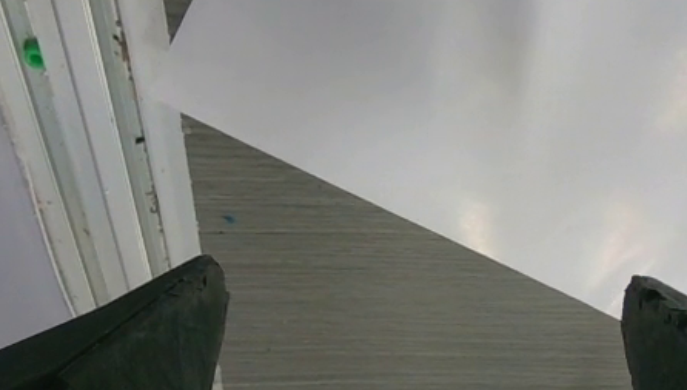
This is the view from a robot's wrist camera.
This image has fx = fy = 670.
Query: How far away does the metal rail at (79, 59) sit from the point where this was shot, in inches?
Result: 8.5
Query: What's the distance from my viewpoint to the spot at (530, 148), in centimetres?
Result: 20.7
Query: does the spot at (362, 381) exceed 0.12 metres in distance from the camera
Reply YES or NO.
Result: YES
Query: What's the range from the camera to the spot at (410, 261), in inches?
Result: 9.4
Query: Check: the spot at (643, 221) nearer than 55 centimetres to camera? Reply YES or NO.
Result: YES
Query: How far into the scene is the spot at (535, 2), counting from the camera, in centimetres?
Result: 17.7
